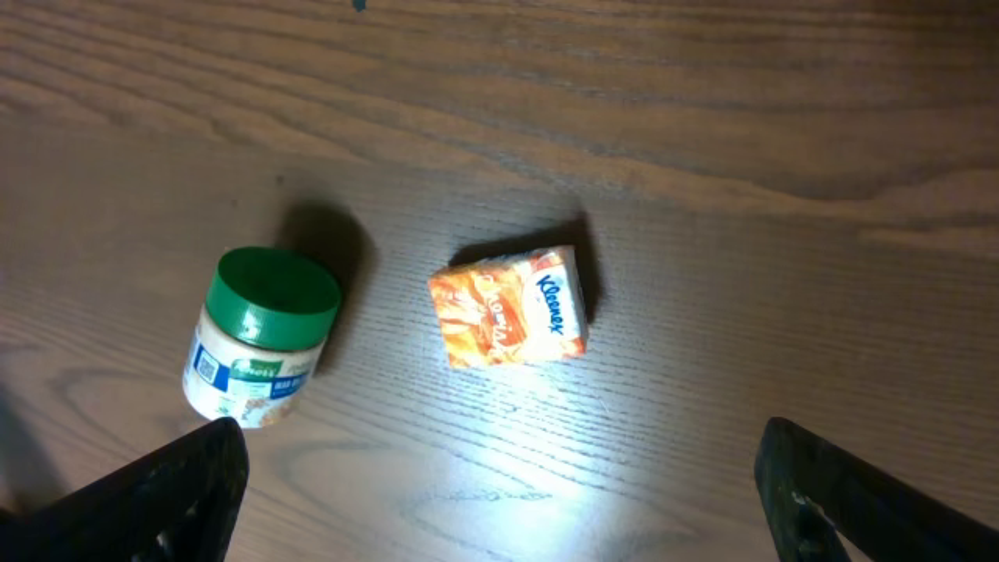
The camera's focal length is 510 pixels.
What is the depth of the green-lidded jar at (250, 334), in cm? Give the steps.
Actual span ≈ 6.2 cm
Edges: (200, 316), (317, 359)
Span in the image = √((317 - 200)² + (359 - 316)²) = 125 px
Depth = focal length × actual span / span in the image = 510 × 6.2 / 125 = 25.3 cm
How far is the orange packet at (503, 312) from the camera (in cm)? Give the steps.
Actual span ≈ 7.3 cm
Edges: (441, 324), (580, 299)
Span in the image = √((580 - 441)² + (324 - 299)²) = 141 px
Depth = focal length × actual span / span in the image = 510 × 7.3 / 141 = 26.4 cm
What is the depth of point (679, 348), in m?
0.26
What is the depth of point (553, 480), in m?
0.30
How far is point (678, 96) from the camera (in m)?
0.23
